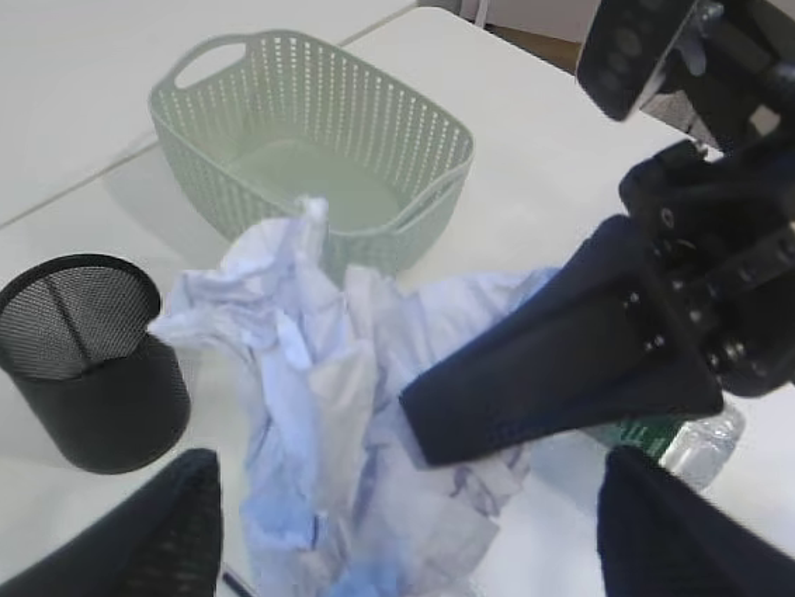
**Question:** The pen holder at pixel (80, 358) on the left side of the tool?
**Answer:** Yes.

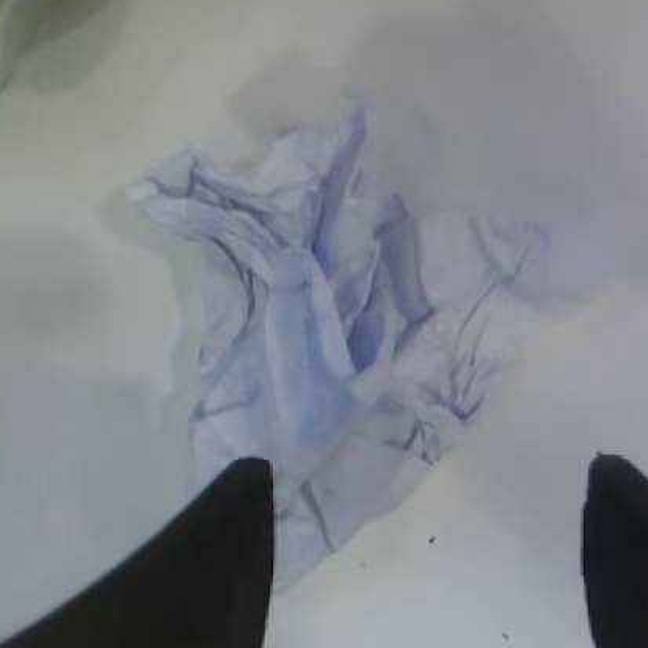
**Question:** The crumpled waste paper at pixel (336, 350) on the left side of the tool?
**Answer:** Yes.

